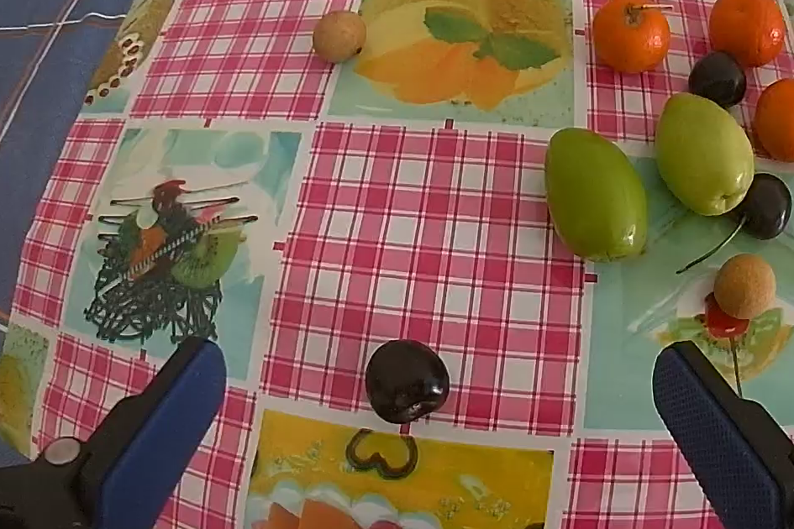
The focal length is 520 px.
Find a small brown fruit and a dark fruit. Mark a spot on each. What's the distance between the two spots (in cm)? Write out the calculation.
Small brown fruit: pixel (339, 36), depth ~ 23.1 cm
Dark fruit: pixel (717, 78), depth ~ 20.4 cm
Gap in the image plane ~ 17.3 cm
Depth gap = 23.1 - 20.4 = 2.7 cm
Total distance = sqrt(gap in the image plane**2 + depth gap**2) = sqrt(17.3**2 + 2.7**2) = 17.5 cm
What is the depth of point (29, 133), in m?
0.26
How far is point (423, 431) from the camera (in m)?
0.17
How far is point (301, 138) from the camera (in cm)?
23.2
